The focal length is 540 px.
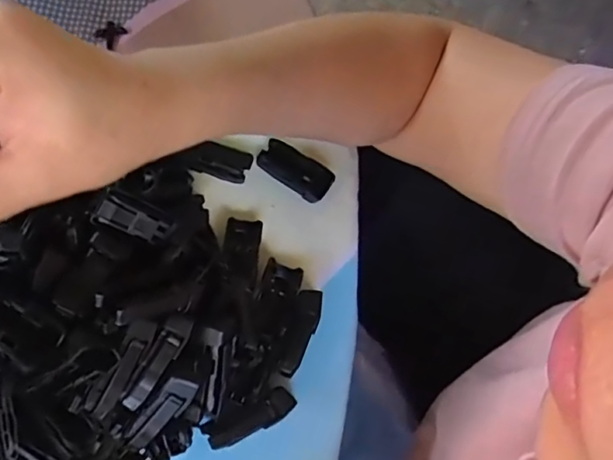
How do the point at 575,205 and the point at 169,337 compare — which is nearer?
the point at 169,337

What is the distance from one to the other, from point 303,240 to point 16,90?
189 millimetres

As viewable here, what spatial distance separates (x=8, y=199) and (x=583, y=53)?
1666mm

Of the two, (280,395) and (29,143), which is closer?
(29,143)

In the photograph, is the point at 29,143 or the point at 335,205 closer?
the point at 29,143

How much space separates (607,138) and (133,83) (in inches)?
8.18

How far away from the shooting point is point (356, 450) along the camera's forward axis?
1.768ft

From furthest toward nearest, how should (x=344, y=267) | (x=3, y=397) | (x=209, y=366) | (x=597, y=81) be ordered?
(x=344, y=267) → (x=597, y=81) → (x=209, y=366) → (x=3, y=397)

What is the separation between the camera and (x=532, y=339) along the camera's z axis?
0.945ft

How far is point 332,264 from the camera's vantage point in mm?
319

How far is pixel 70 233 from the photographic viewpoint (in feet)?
0.759

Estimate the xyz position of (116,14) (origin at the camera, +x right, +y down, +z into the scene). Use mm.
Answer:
(-135, -154, 371)

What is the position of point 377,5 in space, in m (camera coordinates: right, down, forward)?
(0.188, -0.601, 1.441)

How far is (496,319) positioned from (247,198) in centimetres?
18.1

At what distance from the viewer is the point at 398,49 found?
12.02 inches

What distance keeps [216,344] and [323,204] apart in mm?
122

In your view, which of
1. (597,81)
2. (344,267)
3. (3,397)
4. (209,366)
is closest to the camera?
(3,397)

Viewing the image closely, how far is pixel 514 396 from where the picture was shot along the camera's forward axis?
0.270 m

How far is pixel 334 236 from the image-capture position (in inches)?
12.79

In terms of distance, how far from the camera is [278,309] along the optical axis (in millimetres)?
292

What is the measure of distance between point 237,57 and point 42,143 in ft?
0.349

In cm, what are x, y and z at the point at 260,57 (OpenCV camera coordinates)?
(-2.3, -8.4, 25.7)

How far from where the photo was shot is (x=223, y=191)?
0.324 m
